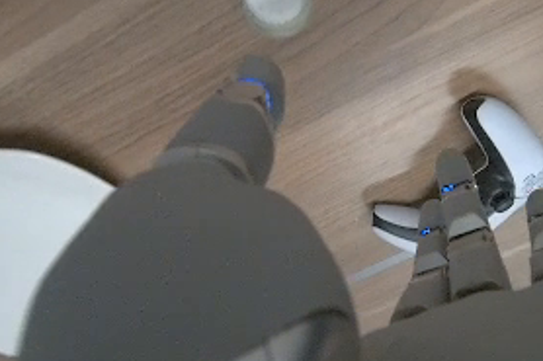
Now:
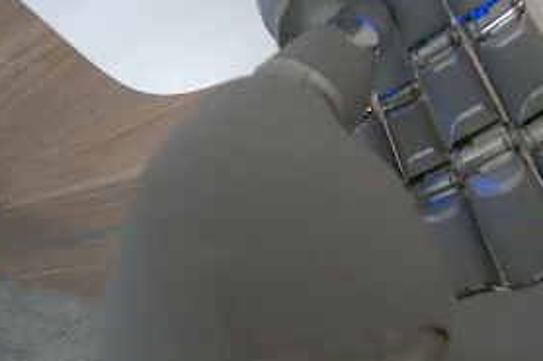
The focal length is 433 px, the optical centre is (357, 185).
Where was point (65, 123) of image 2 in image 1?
out of view
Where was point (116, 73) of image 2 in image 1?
[4, 348]
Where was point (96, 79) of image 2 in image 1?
out of view
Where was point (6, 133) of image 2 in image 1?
out of view
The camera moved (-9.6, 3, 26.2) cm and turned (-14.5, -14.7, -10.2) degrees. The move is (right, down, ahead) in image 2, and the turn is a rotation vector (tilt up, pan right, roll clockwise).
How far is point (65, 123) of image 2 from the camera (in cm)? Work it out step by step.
Same point in image 1: out of view, so can't triangulate
Depth ≈ 31.8 cm
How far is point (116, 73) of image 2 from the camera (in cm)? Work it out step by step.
Same point in image 1: (4, 348)
Lens distortion: small, but non-square pixels can throw off triangulation
Depth ≈ 23.0 cm
